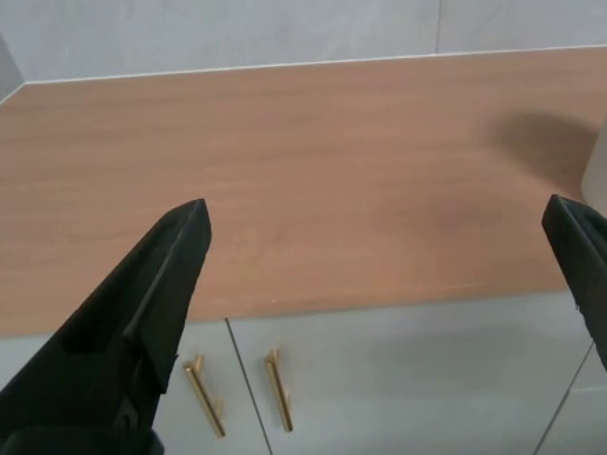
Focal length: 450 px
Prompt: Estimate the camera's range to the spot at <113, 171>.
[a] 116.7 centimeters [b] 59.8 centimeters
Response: b

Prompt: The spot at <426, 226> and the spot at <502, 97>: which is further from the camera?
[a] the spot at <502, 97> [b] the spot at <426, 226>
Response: a

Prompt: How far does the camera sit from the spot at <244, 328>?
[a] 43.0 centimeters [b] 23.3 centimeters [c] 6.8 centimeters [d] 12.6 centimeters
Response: a

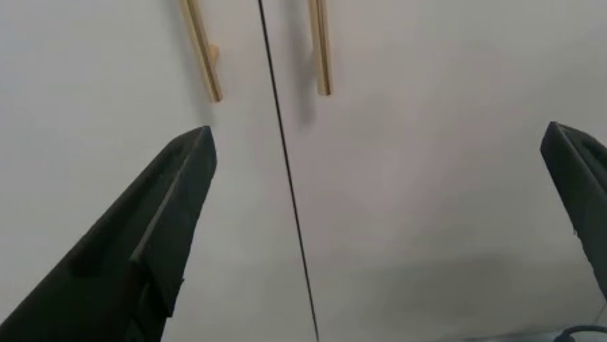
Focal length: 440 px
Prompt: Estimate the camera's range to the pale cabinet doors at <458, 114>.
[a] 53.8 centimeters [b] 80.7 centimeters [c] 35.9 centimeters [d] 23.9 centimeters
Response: c

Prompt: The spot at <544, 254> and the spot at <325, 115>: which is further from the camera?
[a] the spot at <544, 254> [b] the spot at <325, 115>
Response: a

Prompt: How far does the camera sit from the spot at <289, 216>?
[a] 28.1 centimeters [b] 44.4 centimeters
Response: b

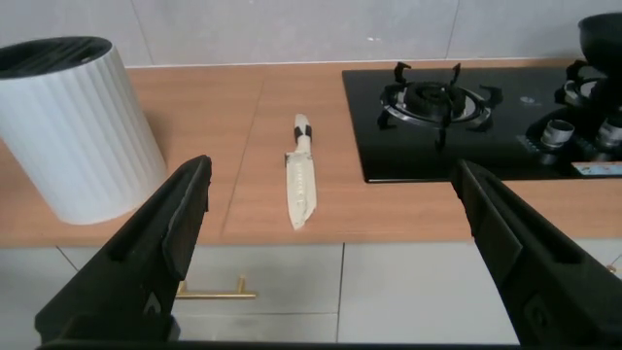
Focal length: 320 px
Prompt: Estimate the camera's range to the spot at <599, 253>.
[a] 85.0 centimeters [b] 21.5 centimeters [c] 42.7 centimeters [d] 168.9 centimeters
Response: c

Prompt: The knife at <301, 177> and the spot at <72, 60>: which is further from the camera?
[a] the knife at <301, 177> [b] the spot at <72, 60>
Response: a

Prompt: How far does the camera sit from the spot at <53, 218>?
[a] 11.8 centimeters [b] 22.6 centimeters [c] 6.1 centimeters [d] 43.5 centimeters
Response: d

